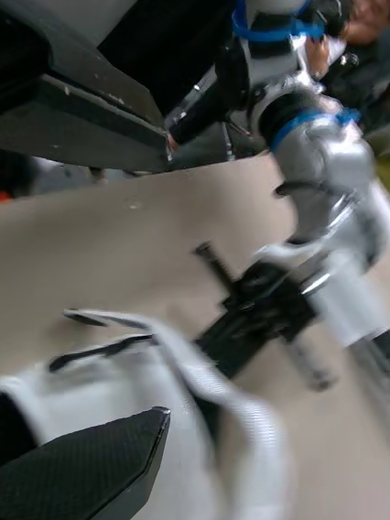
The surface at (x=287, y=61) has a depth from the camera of 34.0 centimetres.
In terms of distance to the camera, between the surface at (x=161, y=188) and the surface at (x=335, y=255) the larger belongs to the surface at (x=161, y=188).
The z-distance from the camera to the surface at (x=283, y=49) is 33.4 centimetres.
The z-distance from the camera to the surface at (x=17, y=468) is 7.8 centimetres.
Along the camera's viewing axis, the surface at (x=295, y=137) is 30.3 centimetres out.
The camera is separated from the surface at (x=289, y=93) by 32.1 centimetres.
